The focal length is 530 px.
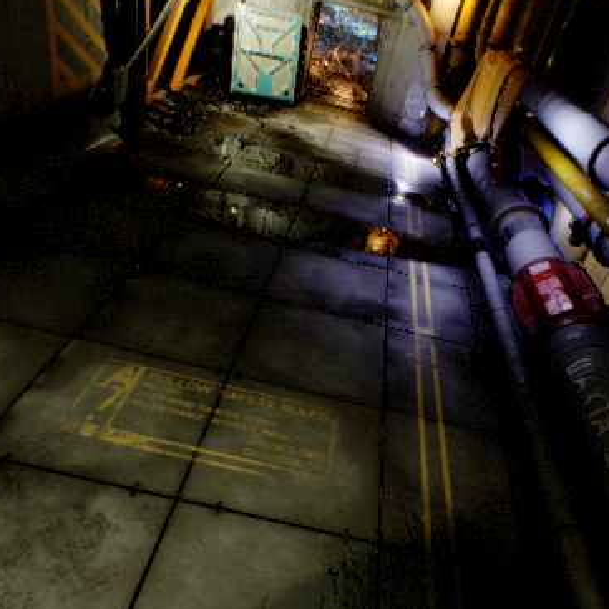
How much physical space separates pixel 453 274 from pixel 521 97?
3.87 meters

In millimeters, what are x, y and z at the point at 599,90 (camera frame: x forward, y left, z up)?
(9243, -5052, 3586)

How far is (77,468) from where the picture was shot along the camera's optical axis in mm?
3810

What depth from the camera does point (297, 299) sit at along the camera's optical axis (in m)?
6.41

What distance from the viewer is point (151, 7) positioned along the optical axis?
46.8 feet

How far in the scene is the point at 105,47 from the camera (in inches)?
362

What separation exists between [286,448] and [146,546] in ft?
4.43

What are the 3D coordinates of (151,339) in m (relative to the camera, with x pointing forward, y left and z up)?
(5.25, 1.48, -0.37)

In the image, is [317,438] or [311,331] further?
[311,331]

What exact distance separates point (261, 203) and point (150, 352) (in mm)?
4278

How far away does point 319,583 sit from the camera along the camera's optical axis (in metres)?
3.36

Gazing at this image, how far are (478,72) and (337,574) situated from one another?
12.2m

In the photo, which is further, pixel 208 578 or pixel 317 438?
pixel 317 438

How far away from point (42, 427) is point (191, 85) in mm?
11600

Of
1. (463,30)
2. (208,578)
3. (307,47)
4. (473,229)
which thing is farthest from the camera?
(307,47)

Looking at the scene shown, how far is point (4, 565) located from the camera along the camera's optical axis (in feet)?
10.3

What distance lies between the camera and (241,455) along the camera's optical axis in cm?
418

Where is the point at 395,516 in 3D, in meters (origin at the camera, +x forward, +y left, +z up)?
(3.92, -0.71, -1.65)

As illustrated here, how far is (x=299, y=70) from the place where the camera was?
1519 cm

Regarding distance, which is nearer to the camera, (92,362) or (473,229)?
(92,362)

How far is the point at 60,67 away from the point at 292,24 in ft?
25.2

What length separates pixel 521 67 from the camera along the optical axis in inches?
412

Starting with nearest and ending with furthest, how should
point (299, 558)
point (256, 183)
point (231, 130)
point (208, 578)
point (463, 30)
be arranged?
1. point (208, 578)
2. point (299, 558)
3. point (256, 183)
4. point (231, 130)
5. point (463, 30)
